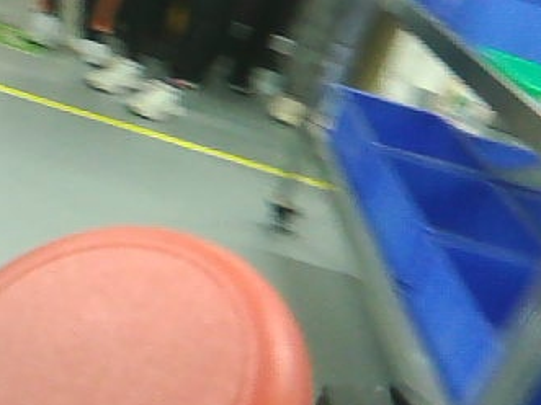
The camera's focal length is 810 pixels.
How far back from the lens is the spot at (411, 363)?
1.567 m
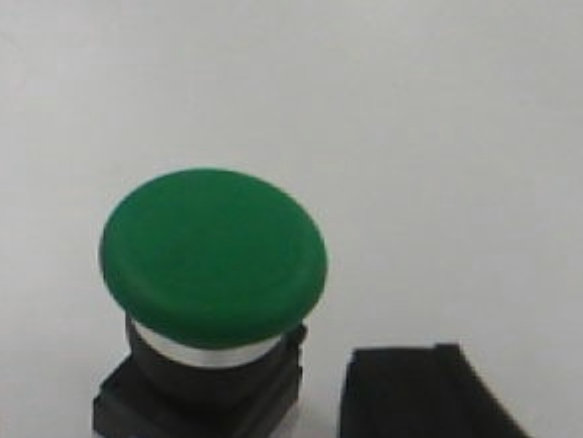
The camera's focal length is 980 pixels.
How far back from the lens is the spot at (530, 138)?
0.313 m
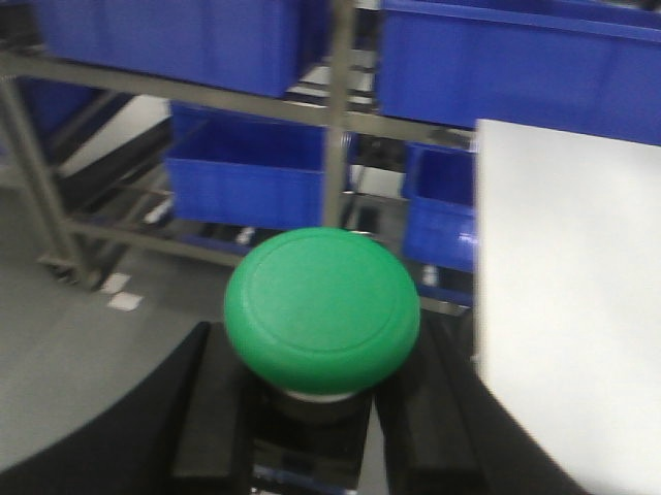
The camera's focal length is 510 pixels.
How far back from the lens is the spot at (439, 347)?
0.105 m
